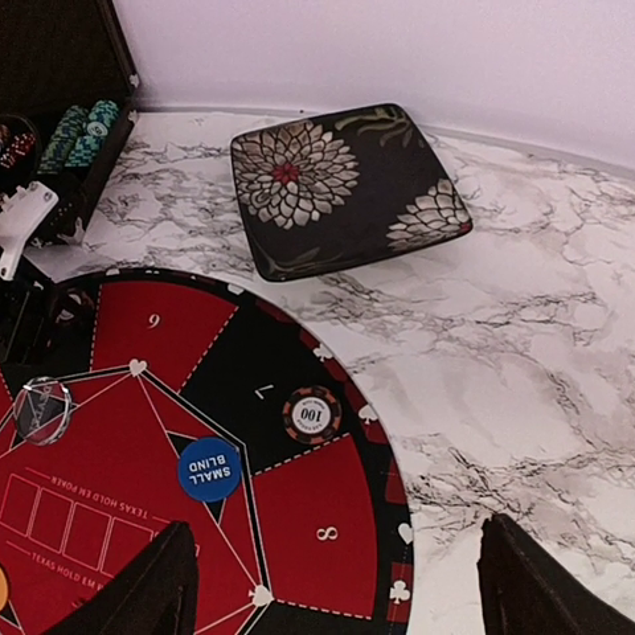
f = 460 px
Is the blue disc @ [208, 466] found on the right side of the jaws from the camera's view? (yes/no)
no
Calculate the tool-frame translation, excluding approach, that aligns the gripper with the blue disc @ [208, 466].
left: 9.1 cm / down: 14.7 cm
